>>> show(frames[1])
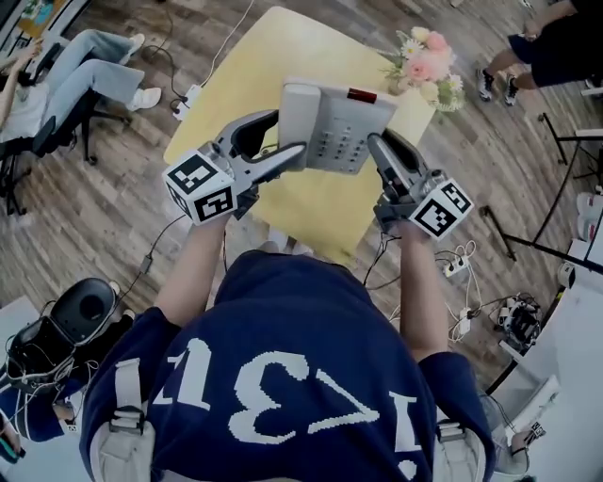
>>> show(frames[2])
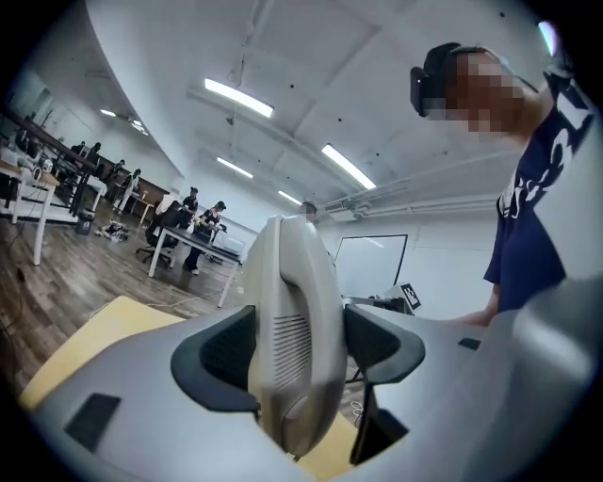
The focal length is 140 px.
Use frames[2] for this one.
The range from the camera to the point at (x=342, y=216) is 4.79 meters.
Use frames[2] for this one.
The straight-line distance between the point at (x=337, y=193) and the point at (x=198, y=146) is 5.56 meters.
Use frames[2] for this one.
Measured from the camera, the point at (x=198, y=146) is 4.19 meters away.
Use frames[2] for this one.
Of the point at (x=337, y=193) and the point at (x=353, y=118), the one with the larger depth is the point at (x=337, y=193).
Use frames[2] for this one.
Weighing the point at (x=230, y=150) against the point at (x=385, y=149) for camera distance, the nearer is the point at (x=385, y=149).
